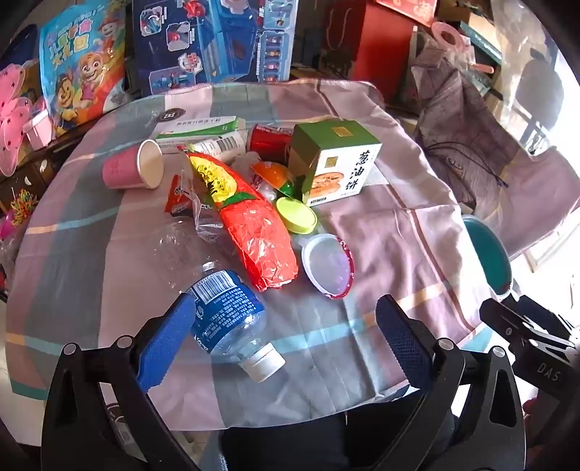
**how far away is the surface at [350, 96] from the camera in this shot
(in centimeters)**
Around 49.4 cm.

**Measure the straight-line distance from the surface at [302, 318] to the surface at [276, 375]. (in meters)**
0.063 m or so.

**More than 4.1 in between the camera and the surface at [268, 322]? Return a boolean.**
True

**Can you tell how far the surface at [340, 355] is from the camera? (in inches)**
That's 7.3 in.

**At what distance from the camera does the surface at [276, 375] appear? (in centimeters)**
The surface at [276, 375] sits about 16.8 cm away.

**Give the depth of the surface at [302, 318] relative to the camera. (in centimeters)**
That's 20.8 cm.

